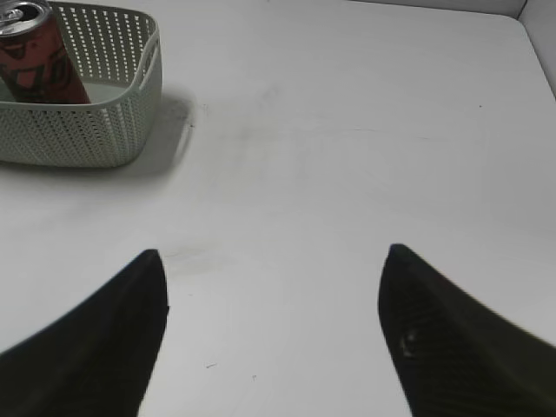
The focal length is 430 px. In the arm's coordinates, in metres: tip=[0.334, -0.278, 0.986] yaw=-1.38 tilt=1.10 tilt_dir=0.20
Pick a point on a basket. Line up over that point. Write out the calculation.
Basket: at (95, 130)
Going straight down, the gripper lands: below the image
Gap right in the image ~ -0.140 m
Gap up in the image ~ 0.198 m
Image right, in the arm's axes = (cos(yaw), sin(yaw)) = (cos(-1.38), sin(-1.38)) = (0.190, -0.982)
Image up, in the arm's axes = (-sin(yaw), cos(yaw)) = (0.982, 0.190)
Move = gap right * image right + gap up * image up = -0.140 * (0.190, -0.982) + 0.198 * (0.982, 0.190) = (0.168, 0.175) m
Goal = tip + move = (0.334, -0.278) + (0.168, 0.175) = (0.502, -0.103) m
Length of the move = sqrt(0.168**2 + 0.175**2) = 0.243 m
Already lined up (within 0.02 m)? 0.243 >= 0.02, so no
